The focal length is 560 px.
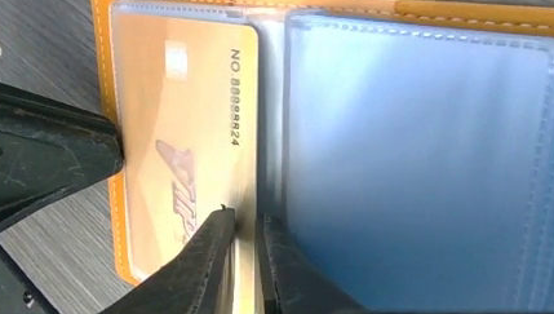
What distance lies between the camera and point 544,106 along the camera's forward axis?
97mm

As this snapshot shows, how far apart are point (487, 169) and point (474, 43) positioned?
0.02 meters

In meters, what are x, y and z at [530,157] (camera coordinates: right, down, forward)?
(0.044, 0.000, 0.100)

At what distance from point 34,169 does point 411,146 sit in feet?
0.37

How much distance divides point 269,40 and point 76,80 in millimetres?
92

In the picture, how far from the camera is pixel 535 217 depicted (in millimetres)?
102

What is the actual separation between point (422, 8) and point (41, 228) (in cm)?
18.8

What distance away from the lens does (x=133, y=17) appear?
0.16 meters

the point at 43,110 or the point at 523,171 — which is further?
the point at 43,110

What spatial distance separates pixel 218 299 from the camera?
0.336ft

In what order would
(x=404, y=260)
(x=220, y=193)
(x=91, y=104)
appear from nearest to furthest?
(x=404, y=260) → (x=220, y=193) → (x=91, y=104)

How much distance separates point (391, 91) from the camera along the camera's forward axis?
0.11 metres

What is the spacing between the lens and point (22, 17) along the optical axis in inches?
7.93

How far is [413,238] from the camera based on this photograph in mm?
117

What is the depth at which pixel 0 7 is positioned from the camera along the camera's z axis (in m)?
0.21

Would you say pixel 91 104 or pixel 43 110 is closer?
pixel 43 110

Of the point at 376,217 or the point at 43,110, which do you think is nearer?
the point at 376,217

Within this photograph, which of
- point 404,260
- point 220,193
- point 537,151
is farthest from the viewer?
point 220,193

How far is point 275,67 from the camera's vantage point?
0.430 feet

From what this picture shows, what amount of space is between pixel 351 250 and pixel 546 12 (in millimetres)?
62

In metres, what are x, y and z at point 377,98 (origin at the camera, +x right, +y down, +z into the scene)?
(0.020, -0.012, 0.116)

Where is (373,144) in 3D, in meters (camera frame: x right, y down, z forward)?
(0.020, -0.003, 0.118)
